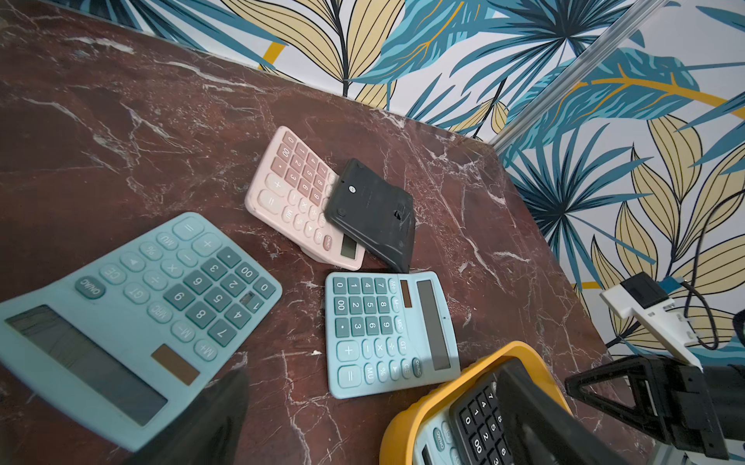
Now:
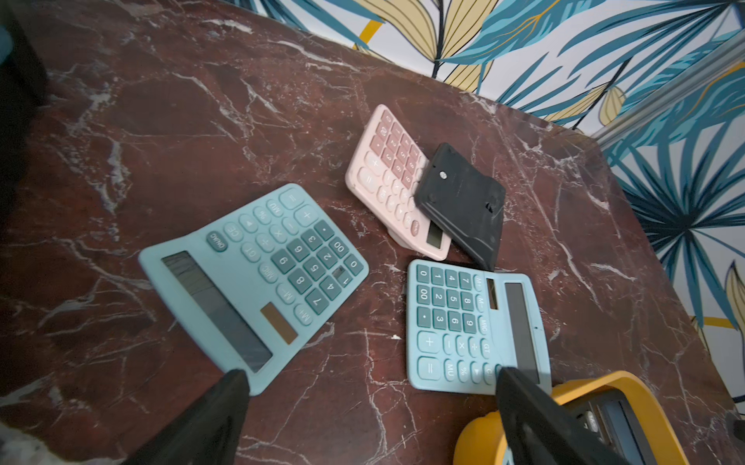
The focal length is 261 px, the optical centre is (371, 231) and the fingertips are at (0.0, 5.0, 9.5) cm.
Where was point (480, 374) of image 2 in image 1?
[399, 370]
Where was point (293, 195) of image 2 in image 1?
[190, 225]
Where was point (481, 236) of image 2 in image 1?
[390, 243]
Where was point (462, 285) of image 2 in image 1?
[378, 290]
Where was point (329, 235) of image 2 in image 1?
[235, 262]
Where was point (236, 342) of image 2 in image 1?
[118, 398]
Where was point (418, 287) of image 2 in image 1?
[335, 299]
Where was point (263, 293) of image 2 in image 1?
[154, 335]
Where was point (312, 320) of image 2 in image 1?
[217, 353]
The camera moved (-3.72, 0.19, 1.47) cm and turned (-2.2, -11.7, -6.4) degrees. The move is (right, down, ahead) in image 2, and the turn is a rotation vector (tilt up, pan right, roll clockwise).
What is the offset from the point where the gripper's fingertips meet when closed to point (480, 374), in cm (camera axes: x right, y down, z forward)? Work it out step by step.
Match in image 1: (399, 370)
Lens distortion: small
With the camera's turn undone = (399, 370) rotated by (2.2, 11.7, 6.4) degrees = (438, 368)
Parallax in x = 438 − 480 = -42 px
Pixels from centre = 438 − 371 = 67 px
Depth = (focal length × move right − pixels from centre × move ahead) / parallax = (261 × (-3.72) − 67 × 1.47) / (-42) = (-970.92 − 98.49) / (-42) = -1069.41 / (-42) = 25.5 cm
Right of the camera ≈ 10.7 cm
Down from the camera ≈ 13.1 cm
From the fingertips = (right, down, depth) − fingertips = (10.7, 13.1, 25.5) − (0.0, 5.0, 9.5) = (10.7, 8.1, 16.0) cm
Would the fingertips close on that exact spot? no
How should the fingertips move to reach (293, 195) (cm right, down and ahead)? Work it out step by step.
Match in image 1: (190, 225)
Lens distortion: small
With the camera's turn undone = (190, 225) rotated by (2.2, 11.7, 6.4) degrees = (262, 201)
Parallax in x = 262 − 293 = -31 px
Pixels from centre = 262 − 371 = -109 px
Depth = (focal length × move right − pixels from centre × move ahead) / parallax = (261 × (-3.72) − (-109) × 1.47) / (-31) = (-970.92 − (-160.23)) / (-31) = -810.69 / (-31) = 26.2 cm
Right of the camera ≈ -7.9 cm
Down from the camera ≈ -3.4 cm
From the fingertips = (right, down, depth) − fingertips = (-7.9, -3.4, 26.2) − (0.0, 5.0, 9.5) = (-7.9, -8.4, 16.7) cm
Would the fingertips close on that exact spot? no
